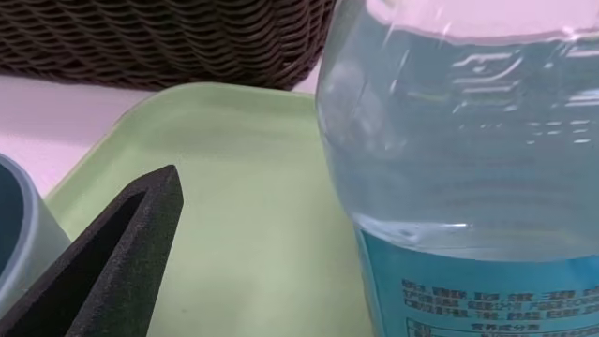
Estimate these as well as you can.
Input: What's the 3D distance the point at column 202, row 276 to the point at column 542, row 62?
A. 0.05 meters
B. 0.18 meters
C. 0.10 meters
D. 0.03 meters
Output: B. 0.18 meters
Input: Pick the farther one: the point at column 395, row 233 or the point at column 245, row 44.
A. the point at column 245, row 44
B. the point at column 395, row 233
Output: A. the point at column 245, row 44
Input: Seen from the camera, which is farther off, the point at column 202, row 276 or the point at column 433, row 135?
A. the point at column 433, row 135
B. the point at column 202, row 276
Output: B. the point at column 202, row 276
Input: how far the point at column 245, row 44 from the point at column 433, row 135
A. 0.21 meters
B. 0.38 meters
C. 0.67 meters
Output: A. 0.21 meters
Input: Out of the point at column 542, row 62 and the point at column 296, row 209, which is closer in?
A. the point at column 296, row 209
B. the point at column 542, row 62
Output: B. the point at column 542, row 62
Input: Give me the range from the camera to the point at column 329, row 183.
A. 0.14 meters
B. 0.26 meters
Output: B. 0.26 meters
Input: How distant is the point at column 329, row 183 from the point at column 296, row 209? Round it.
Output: 0.02 meters
